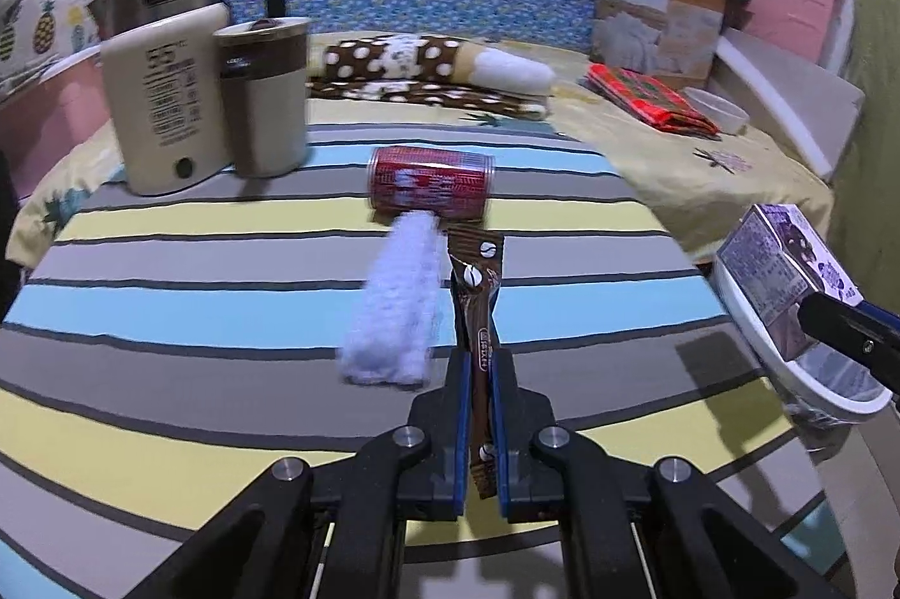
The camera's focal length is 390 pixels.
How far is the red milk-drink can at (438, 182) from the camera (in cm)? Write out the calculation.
Real size ≈ 8.5 cm
Edge pixels: (368, 176), (490, 188)
Size in the image = √((490 - 368)² + (188 - 176)²) = 123 px
Depth = focal length · real size / size in the image = 390 · 8.5 / 123 = 27.0 cm
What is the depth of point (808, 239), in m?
0.149
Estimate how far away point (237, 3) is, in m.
0.943
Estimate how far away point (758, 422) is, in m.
0.184
